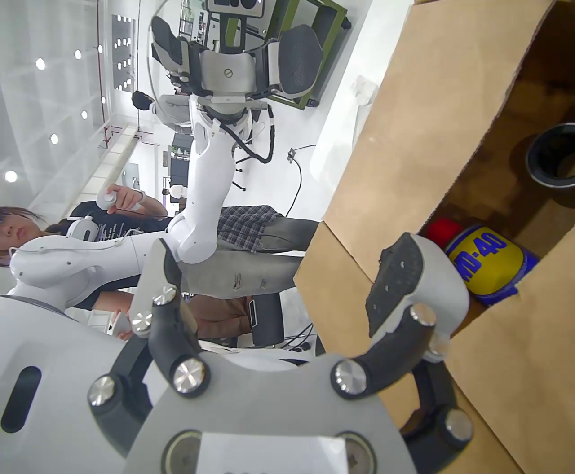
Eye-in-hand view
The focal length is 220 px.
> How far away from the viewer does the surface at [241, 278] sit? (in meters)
~0.835 m
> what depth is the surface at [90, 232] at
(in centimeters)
~65.4 cm
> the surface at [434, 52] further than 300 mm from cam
No
